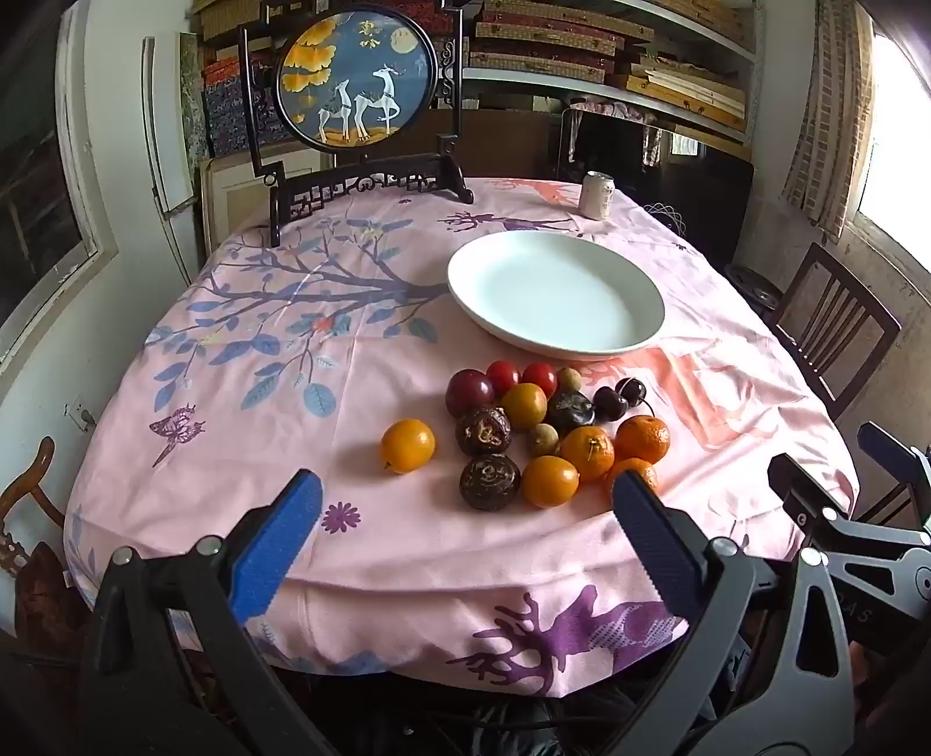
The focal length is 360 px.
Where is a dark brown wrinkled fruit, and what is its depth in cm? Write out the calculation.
Location: (489, 481)
Edge pixels: (459, 482), (520, 482)
Span in the image = 520 - 459 = 61 px
Physical span ≈ 4.0 cm
Depth = focal length * physical span / span in the image = 360 * 4.0 / 61 = 23.6 cm
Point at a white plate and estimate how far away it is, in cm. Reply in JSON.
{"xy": [557, 295], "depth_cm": 41.0}
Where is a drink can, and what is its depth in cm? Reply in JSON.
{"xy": [596, 195], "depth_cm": 59.4}
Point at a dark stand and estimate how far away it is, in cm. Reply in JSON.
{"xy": [295, 198], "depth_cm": 55.0}
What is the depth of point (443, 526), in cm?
21.8
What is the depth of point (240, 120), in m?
1.038
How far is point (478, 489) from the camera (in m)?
0.222
